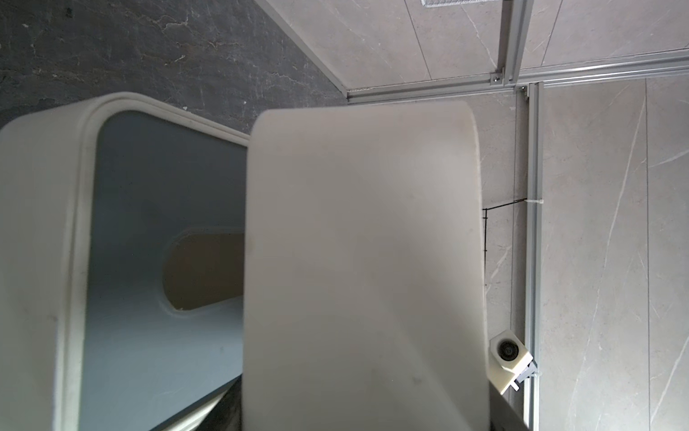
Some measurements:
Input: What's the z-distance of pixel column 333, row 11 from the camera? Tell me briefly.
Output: Around 0.570 m.
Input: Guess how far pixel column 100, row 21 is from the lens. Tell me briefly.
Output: Somewhere near 0.316 m.
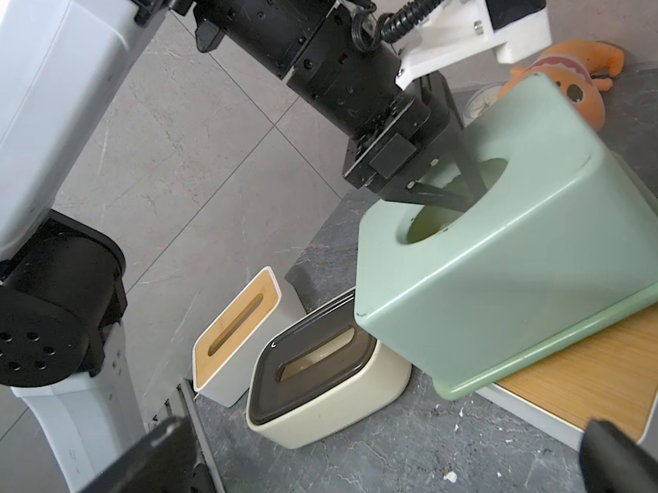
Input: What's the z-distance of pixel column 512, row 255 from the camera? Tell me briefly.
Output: Around 0.208 m.
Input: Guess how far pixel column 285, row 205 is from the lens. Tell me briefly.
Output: Somewhere near 0.822 m.
